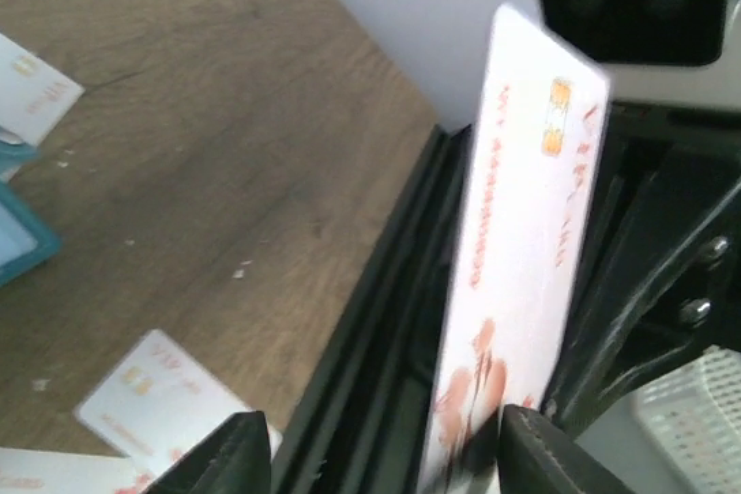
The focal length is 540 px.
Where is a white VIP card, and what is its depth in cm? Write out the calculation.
Pixel: (160, 403)
Edges: (122, 453), (202, 367)
Span in the image = √((202 - 122)² + (453 - 367)²) = 117 px
Physical span ≈ 5.2 cm
Distance from the camera = focal length × physical span / span in the image = 540 × 5.2 / 117 = 24.0 cm
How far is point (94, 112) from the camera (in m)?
0.290
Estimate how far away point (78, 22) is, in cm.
31.1
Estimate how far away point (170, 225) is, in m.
0.290
